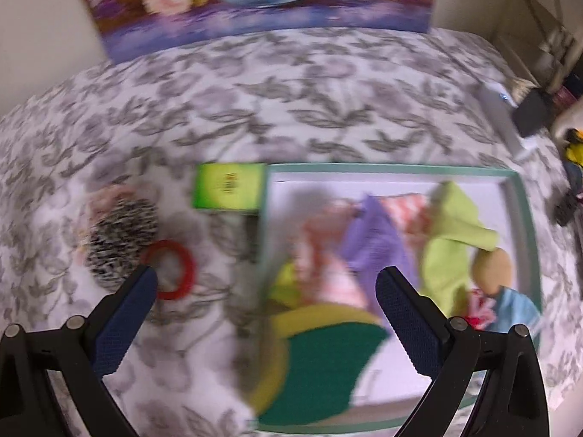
If the robot picked up the lime green cloth at [454, 230], it would carry it to the green-and-yellow sponge at [327, 367] by moving it to the left in the frame.
For the pink striped cloth at [319, 247] versus the green-and-yellow sponge at [327, 367] in the camera frame, the vertical direction is up.
the depth move for the green-and-yellow sponge at [327, 367] to reach the pink striped cloth at [319, 247], relative to the camera, is farther
Moving the purple cloth at [375, 243] over to the small green carton at [229, 186] requires a horizontal shift in the frame to the left.
toward the green-and-yellow sponge at [327, 367], the camera-relative depth direction for the small green carton at [229, 186]: closer
Horizontal move in the image needed to bring the lime green cloth at [454, 230] to the pink striped cloth at [319, 247]: left.
Vertical direction in the photo, the small green carton at [229, 186] to the green-and-yellow sponge at [327, 367]: down.
